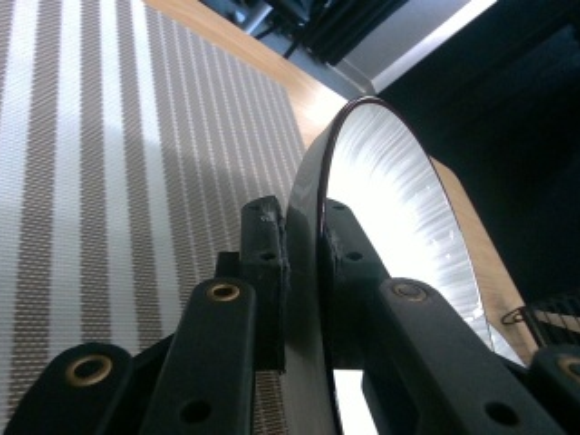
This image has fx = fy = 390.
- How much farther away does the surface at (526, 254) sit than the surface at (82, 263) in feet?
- About 4.0 feet
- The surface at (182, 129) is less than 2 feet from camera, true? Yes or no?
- Yes
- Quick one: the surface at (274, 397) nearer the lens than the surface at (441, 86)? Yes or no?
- Yes
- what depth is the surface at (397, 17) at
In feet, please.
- About 8.0 feet
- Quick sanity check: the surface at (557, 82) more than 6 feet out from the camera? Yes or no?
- No
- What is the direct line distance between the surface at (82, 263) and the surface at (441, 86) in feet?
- About 5.2 feet
